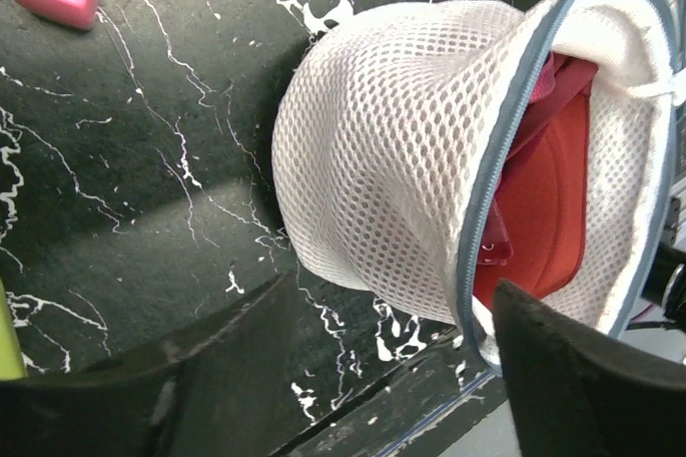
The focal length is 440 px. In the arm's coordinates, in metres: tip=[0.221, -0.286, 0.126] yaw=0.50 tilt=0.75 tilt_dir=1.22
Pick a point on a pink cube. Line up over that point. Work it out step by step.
Pink cube: pixel (53, 8)
Where the gripper would land: (328, 236)
Gap right in the picture: about -0.075 m
Gap up in the picture: about 0.088 m
Picture right, in the arm's axes = (cos(yaw), sin(yaw)) = (cos(0.50), sin(0.50)) = (0.878, 0.479)
Picture up, in the arm's axes = (-sin(yaw), cos(yaw)) = (-0.479, 0.878)
Move = gap right * picture right + gap up * picture up = -0.075 * (0.878, 0.479) + 0.088 * (-0.479, 0.878) = (-0.108, 0.041) m
Target = tip + move = (0.221, -0.286) + (-0.108, 0.041) = (0.113, -0.245) m
Length of the move = sqrt((-0.108)^2 + 0.041^2) = 0.116 m
Already lined up (within 0.02 m)? 0.116 >= 0.02, so no
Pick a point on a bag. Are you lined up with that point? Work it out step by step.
Bag: pixel (401, 125)
Where the gripper would land: (328, 236)
Gap right in the picture: about 0.010 m
Gap up in the picture: about 0.052 m
Picture right, in the arm's axes = (cos(yaw), sin(yaw)) = (cos(0.50), sin(0.50)) = (0.878, 0.479)
Picture up, in the arm's axes = (-sin(yaw), cos(yaw)) = (-0.479, 0.878)
Move = gap right * picture right + gap up * picture up = 0.010 * (0.878, 0.479) + 0.052 * (-0.479, 0.878) = (-0.016, 0.050) m
Target = tip + move = (0.221, -0.286) + (-0.016, 0.050) = (0.205, -0.236) m
Length of the move = sqrt((-0.016)^2 + 0.050^2) = 0.052 m
Lined up (within 0.02 m)? 0.052 >= 0.02, so no
